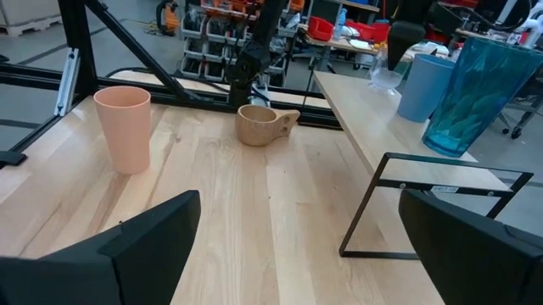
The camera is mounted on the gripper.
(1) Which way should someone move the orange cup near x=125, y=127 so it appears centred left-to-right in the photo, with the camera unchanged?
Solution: Right
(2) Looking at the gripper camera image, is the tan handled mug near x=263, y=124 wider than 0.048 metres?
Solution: Yes
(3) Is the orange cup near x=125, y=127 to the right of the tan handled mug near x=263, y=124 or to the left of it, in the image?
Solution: Left
